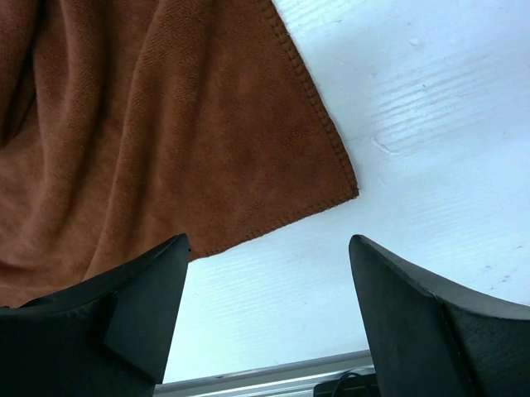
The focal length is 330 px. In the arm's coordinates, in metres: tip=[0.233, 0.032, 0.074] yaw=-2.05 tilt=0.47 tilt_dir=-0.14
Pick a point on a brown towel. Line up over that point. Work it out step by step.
Brown towel: at (161, 119)
Going straight down, the gripper lands at: (286, 190)
Offset right in the picture ~ -0.073 m
Offset up in the picture ~ 0.043 m
Picture right, in the arm's axes = (cos(yaw), sin(yaw)) = (cos(-2.05), sin(-2.05)) = (-0.461, -0.887)
Picture up, in the arm's axes = (-sin(yaw), cos(yaw)) = (0.887, -0.461)
Move = offset right * picture right + offset up * picture up = -0.073 * (-0.461, -0.887) + 0.043 * (0.887, -0.461) = (0.072, 0.045) m
Target = tip + move = (0.233, 0.032) + (0.072, 0.045) = (0.305, 0.077) m
Distance to move = sqrt(0.072**2 + 0.045**2) = 0.085 m
Lined up already (within 0.02 m)? 0.085 >= 0.02, so no
